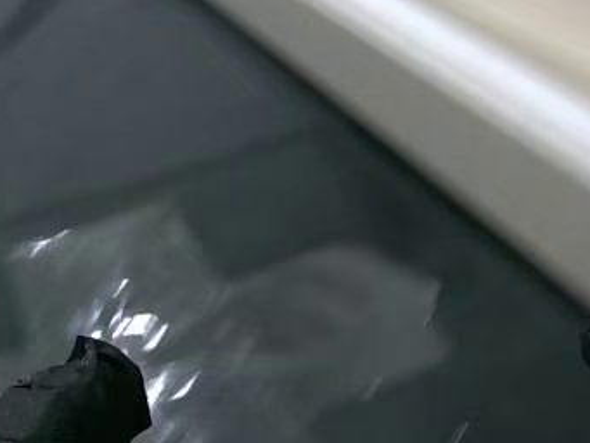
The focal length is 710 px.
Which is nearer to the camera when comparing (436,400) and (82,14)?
(436,400)

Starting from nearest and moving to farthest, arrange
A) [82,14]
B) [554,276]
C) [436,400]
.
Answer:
[436,400], [554,276], [82,14]

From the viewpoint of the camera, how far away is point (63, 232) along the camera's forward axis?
0.250 meters

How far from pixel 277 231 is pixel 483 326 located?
7.9 cm

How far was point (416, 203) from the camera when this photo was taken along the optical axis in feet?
0.838

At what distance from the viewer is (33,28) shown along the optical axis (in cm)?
39.8

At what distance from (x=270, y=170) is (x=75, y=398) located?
0.199 m

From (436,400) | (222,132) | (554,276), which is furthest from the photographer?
(222,132)

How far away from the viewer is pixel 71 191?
27.1 centimetres

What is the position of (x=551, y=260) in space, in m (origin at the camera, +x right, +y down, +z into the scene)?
(0.081, 0.012, 0.218)

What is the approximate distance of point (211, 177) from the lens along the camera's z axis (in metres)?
0.275

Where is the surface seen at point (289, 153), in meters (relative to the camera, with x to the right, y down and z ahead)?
(-0.001, -0.027, 0.287)

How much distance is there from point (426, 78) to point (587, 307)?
0.101 m

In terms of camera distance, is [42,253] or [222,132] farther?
[222,132]

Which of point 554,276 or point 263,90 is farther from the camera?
point 263,90

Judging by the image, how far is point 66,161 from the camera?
0.288 metres

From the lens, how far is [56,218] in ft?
0.842

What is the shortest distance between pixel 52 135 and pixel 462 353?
0.200m

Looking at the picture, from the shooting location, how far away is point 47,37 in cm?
39.0

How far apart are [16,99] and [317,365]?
0.704 ft

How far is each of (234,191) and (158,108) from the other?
0.255 ft

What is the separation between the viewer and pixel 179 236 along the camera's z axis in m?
0.246

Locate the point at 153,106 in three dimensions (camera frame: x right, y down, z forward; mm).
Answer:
(-63, -51, 324)
